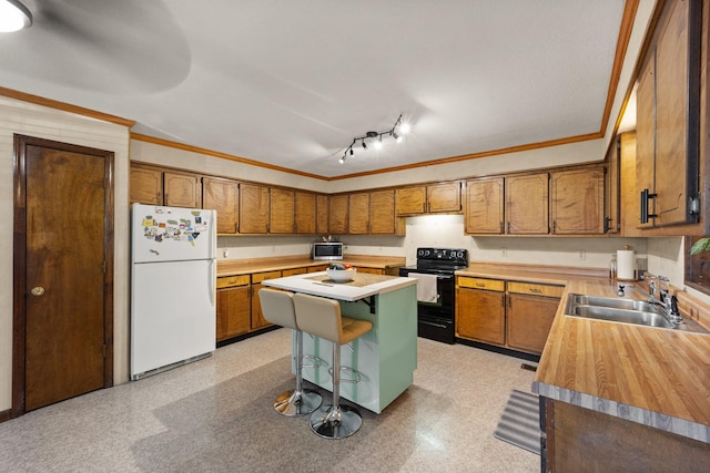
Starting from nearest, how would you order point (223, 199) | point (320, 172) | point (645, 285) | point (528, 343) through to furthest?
1. point (645, 285)
2. point (528, 343)
3. point (223, 199)
4. point (320, 172)

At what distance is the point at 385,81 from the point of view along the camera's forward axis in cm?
217

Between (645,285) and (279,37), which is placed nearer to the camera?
(279,37)

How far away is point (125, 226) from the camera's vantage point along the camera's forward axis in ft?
9.57

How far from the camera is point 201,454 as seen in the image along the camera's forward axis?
194 cm

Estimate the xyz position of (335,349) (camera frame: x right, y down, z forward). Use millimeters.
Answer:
(-139, 811, 2193)

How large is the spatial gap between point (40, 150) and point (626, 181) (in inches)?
184

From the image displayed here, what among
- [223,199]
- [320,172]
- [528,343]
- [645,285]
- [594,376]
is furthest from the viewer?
[320,172]

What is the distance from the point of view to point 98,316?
2773mm

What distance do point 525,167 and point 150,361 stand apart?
4658 millimetres

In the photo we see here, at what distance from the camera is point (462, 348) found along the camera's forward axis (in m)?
3.72

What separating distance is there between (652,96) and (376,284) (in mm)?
1864

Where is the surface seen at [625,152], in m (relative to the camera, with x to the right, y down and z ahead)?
(2.14, -0.67, 2.42)

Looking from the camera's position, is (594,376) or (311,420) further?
(311,420)

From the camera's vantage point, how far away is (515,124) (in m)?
3.04

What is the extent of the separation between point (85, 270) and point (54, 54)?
1731 mm

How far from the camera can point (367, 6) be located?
1.48 m

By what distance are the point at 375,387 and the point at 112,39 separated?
2784 millimetres

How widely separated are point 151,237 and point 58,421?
1.57 meters

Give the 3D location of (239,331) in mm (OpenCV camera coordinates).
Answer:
(-1484, 1221, 3916)

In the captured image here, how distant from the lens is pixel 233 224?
423cm

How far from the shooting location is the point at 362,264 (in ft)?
16.3

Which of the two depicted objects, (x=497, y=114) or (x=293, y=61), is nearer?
(x=293, y=61)
